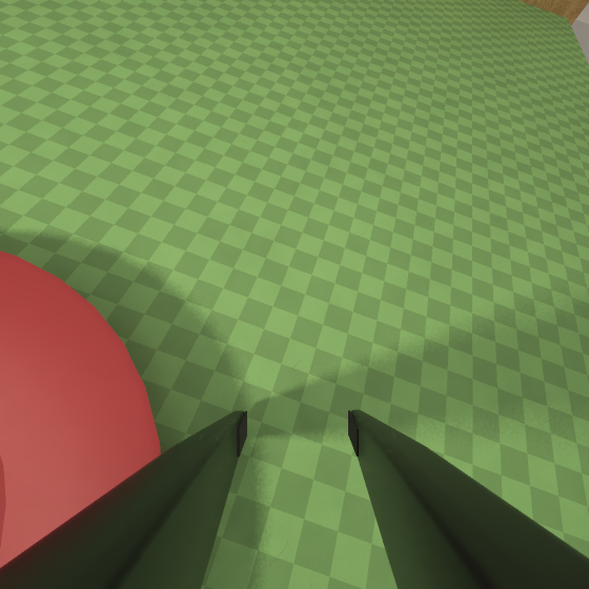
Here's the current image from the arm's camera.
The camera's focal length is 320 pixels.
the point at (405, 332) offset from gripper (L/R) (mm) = right: 54
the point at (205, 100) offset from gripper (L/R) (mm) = left: 65
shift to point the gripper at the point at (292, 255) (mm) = left: 2, then up: 72
